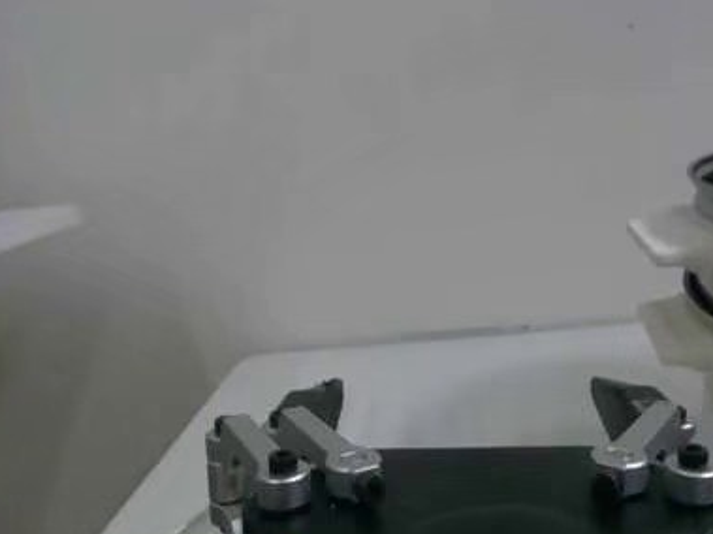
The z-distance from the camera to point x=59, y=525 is 90.1 cm.
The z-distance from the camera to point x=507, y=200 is 66.4 cm.
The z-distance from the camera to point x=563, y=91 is 61.9 cm.
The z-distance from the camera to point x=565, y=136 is 63.3 cm.
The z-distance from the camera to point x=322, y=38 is 64.8 cm.
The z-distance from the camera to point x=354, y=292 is 72.7 cm.
